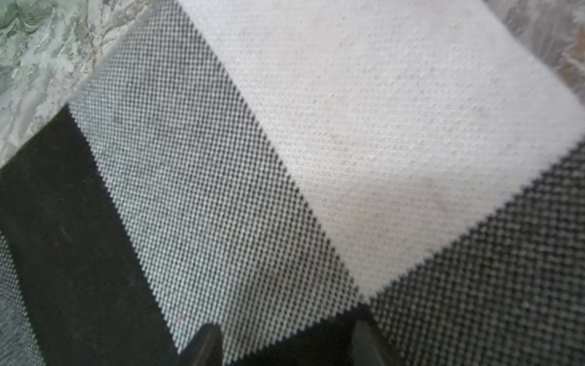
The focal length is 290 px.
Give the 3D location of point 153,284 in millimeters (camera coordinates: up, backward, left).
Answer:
(-39, -122, 58)

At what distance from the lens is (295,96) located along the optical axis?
4.00 inches

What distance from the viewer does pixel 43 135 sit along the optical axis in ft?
0.49

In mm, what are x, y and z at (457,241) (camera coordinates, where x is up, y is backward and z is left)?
(-15, -82, -47)

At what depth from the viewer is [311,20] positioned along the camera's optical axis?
0.327 ft

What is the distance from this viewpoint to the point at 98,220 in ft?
0.44

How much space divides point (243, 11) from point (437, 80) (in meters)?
0.07

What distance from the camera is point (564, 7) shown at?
9.1 cm

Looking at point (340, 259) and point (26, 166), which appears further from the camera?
point (26, 166)

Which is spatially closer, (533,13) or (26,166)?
(533,13)

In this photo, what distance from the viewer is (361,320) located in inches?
3.68

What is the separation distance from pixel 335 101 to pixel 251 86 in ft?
0.11

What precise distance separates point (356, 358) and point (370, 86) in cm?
8.1

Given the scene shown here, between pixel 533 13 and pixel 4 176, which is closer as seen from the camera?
pixel 533 13

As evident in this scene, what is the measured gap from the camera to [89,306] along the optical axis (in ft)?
0.44

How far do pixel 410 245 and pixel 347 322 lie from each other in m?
0.03

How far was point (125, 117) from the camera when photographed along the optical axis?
12.7cm

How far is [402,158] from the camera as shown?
0.09 metres

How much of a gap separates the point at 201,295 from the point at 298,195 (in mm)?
53

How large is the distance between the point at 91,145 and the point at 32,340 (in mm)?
97

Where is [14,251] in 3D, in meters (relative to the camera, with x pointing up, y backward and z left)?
(-0.034, -0.153, 0.146)

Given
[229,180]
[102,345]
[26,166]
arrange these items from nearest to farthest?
[229,180], [102,345], [26,166]

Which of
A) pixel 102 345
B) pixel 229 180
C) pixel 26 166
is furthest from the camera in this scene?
pixel 26 166
